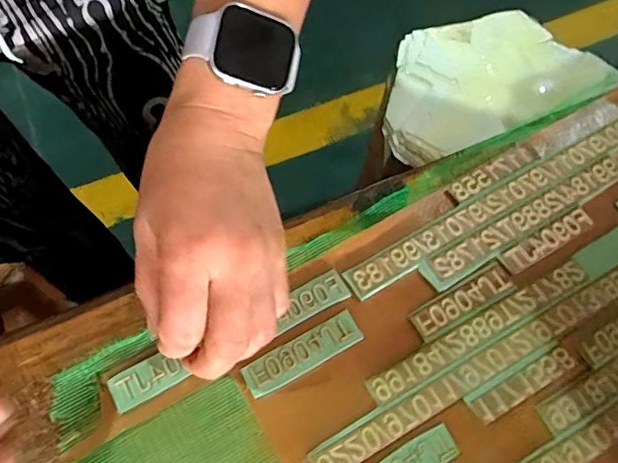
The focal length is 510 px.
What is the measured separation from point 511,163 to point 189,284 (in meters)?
0.248

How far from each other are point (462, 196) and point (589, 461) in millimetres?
168

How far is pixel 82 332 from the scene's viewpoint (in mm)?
301

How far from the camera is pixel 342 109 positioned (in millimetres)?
1303

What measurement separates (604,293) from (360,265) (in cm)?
15.0

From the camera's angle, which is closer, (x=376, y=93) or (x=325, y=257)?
(x=325, y=257)

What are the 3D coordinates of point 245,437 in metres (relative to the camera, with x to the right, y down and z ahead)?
(-0.036, 0.115, 0.281)

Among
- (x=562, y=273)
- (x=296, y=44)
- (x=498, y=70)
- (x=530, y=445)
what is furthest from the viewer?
(x=498, y=70)

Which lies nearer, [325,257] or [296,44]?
[296,44]

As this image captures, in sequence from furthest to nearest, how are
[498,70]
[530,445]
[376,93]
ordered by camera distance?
[376,93], [498,70], [530,445]

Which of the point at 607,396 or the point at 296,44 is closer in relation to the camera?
the point at 296,44

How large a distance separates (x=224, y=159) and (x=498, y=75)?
2.115 feet

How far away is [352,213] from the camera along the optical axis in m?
0.344

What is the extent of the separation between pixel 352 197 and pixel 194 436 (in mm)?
181

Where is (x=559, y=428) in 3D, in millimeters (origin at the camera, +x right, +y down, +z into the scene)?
(137, 108, 285)

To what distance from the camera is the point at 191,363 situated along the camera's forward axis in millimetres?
255

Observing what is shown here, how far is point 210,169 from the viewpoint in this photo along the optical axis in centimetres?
23.7

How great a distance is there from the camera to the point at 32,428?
10.94 inches

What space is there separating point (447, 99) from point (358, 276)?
50.7cm

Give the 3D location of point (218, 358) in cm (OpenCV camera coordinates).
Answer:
(-4.3, 6.0, 23.7)

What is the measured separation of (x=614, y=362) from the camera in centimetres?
30.5

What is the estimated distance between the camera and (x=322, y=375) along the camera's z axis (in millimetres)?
304

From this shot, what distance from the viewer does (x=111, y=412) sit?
11.09 inches
